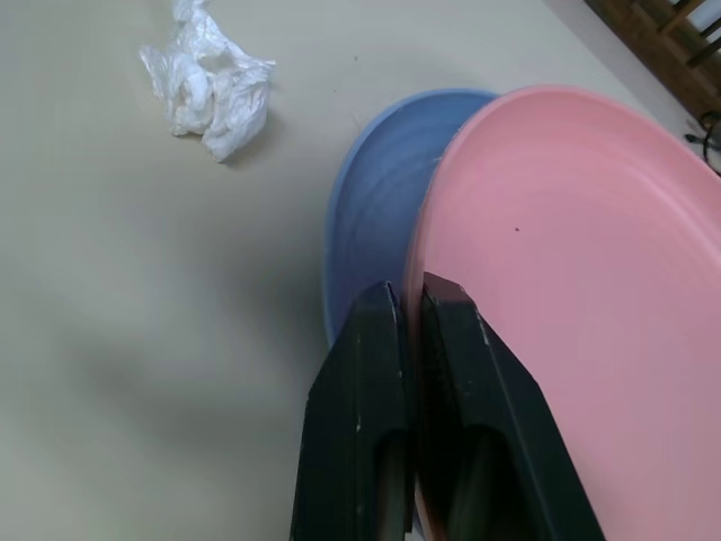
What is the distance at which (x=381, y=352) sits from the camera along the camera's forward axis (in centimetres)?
6.7

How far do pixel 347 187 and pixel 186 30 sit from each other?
89mm

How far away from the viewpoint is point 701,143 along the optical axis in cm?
37.5

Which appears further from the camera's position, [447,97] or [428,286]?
[447,97]

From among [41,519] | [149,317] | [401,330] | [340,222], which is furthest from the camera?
[340,222]

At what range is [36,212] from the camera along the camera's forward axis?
122 mm

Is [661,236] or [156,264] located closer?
[156,264]

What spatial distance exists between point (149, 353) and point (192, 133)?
0.080 m

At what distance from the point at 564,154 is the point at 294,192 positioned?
10.1 cm

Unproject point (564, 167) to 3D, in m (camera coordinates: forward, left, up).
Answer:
(0.164, -0.077, 0.037)

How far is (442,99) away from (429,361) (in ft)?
0.465

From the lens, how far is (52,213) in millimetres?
124

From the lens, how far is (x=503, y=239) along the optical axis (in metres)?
0.140

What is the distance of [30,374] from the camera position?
0.347ft

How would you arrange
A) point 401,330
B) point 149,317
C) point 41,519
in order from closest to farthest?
point 401,330 < point 41,519 < point 149,317

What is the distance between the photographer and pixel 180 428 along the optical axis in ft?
0.378

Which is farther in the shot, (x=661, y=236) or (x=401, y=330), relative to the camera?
(x=661, y=236)

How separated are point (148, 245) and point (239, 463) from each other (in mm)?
69

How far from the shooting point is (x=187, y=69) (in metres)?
0.159

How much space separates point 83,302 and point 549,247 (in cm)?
14.5

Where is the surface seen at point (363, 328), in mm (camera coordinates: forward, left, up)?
(71, -1, -10)

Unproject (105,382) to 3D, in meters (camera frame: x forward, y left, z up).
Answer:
(0.112, 0.065, -0.030)

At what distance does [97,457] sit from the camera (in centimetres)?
10.5
